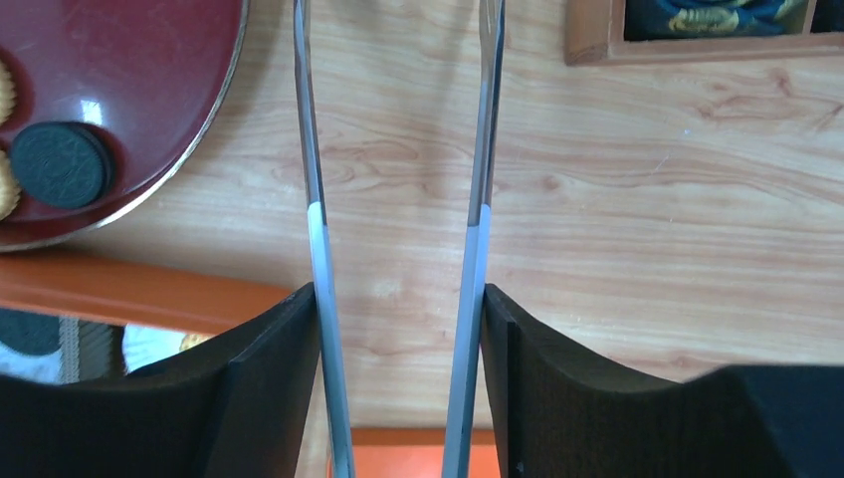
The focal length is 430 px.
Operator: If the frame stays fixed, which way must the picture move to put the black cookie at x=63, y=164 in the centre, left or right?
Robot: right
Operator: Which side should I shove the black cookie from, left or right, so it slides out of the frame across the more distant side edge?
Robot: left
